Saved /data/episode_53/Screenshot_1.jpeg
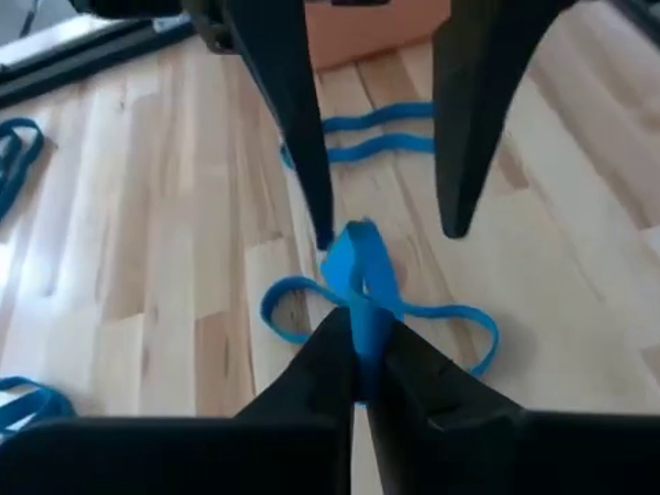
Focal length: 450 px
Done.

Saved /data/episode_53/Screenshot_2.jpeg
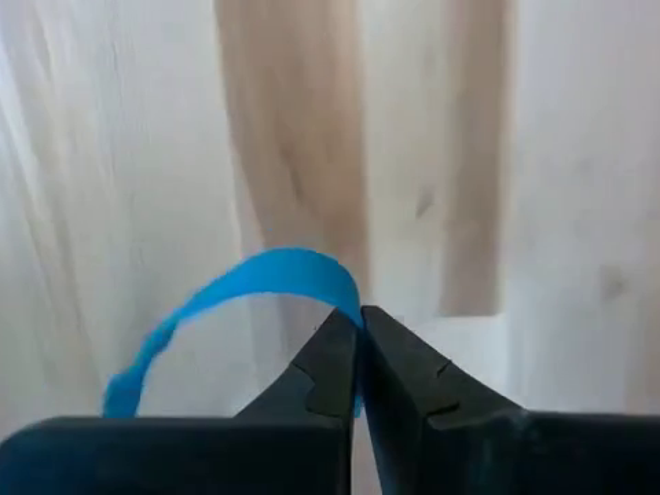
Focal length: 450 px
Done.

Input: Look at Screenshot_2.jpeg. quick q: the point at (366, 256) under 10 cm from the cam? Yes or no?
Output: no
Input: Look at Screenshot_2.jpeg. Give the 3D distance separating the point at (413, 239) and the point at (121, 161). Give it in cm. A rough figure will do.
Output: approx 10 cm
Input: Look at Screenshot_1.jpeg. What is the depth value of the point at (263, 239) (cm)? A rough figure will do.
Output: 36 cm.
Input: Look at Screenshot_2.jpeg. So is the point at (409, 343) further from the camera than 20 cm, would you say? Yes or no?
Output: no
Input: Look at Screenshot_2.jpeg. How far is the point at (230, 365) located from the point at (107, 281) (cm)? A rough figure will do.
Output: Around 5 cm.
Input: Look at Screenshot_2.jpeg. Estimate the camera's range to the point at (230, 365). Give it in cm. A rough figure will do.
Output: I'd estimate 17 cm.
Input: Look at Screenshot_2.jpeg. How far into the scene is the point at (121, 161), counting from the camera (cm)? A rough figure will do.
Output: Approximately 15 cm.
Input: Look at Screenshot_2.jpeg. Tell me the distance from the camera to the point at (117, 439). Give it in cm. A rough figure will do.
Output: The depth is 3 cm.
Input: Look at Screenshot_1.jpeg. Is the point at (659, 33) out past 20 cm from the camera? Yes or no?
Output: yes
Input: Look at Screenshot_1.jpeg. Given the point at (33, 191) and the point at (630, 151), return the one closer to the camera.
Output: The point at (630, 151) is closest.
